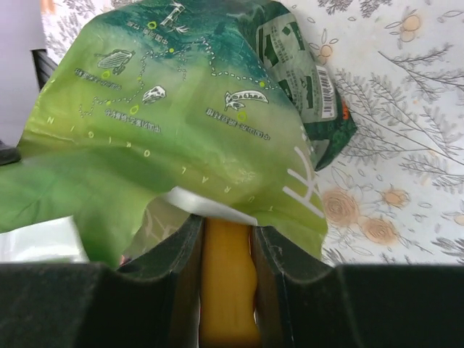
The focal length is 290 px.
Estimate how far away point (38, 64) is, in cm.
61.4
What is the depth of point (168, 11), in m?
0.169
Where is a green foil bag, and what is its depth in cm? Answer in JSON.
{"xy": [175, 101], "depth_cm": 15.0}
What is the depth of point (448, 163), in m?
0.209
